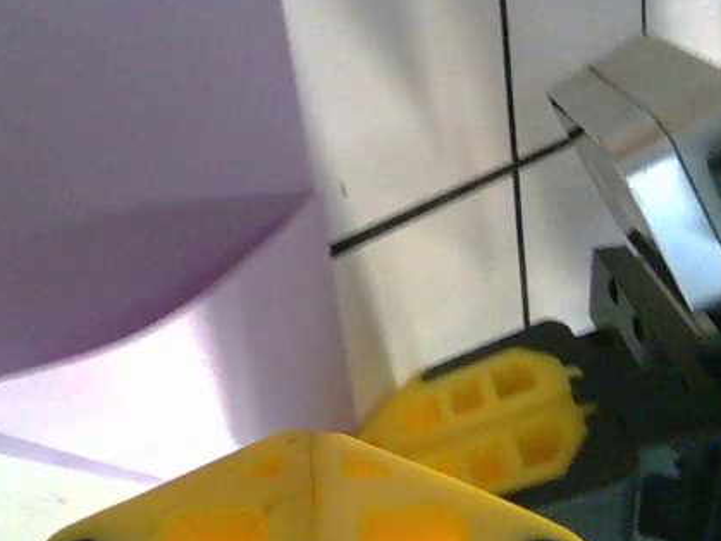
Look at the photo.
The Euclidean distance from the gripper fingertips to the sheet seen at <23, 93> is 7.2 centimeters.
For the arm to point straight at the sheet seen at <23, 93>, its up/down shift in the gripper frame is 4.2 centimeters up.
